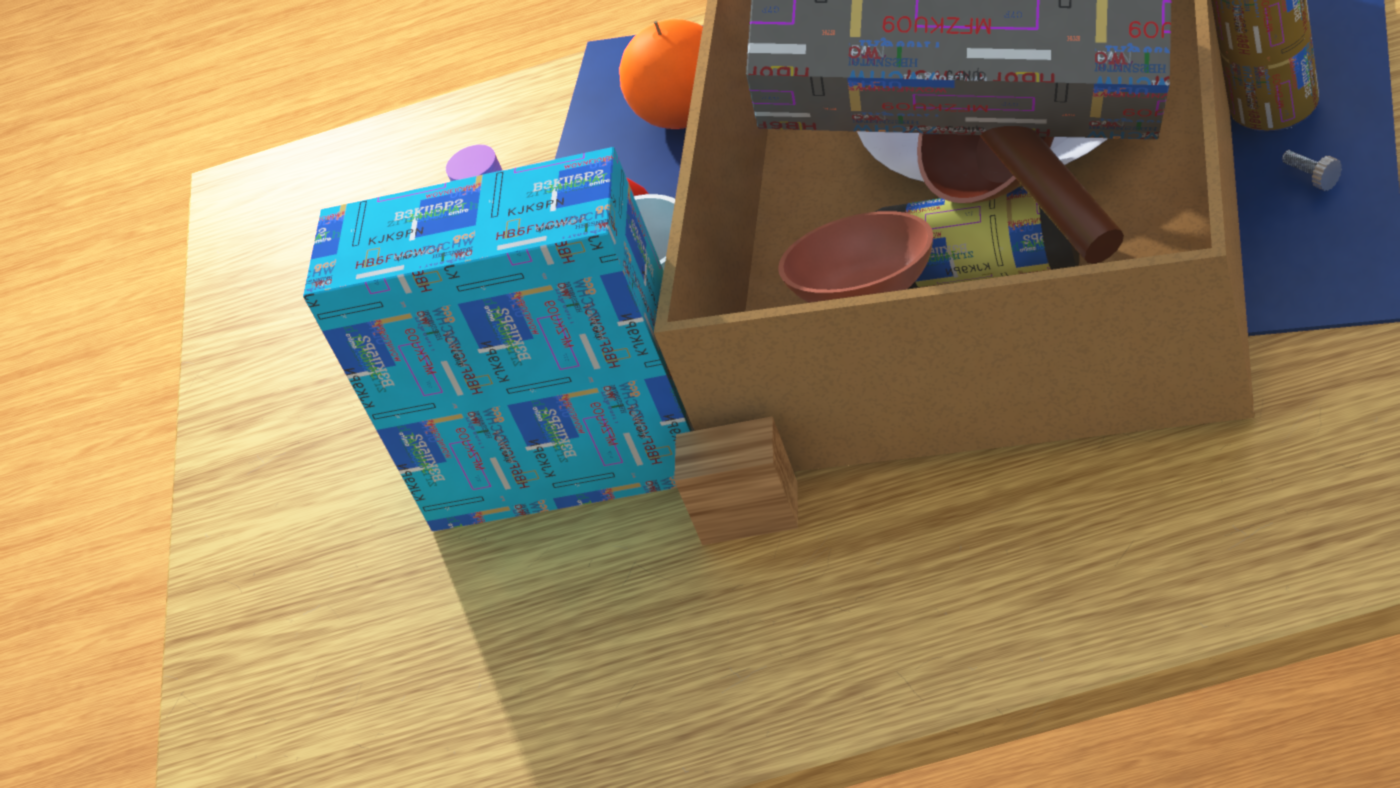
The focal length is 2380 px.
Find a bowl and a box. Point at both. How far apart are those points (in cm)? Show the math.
Bowl: at (858, 256), depth ≈ 136.8 cm
Box: at (961, 66), depth ≈ 126.1 cm
Offset across the image ≈ 10.6 cm
Depth offset = 136.8 - 126.1 = 10.7 cm
Total distance = sqrt(offset across the image^2 + depth offset^2) = sqrt(10.6^2 + 10.7^2) = 15.1 cm
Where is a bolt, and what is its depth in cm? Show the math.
Location: (1318, 170)
Edges: (1283, 156), (1338, 177)
Span in pixels = sqrt((1338 - 1283)^2 + (177 - 156)^2) = 59 px
True span ≈ 3.5 cm
Depth = focal length * true span / span in pixels = 2380 * 3.5 / 59 = 141.2 cm
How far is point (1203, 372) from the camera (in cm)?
124.7
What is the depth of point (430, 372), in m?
1.294
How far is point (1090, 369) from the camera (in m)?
1.254
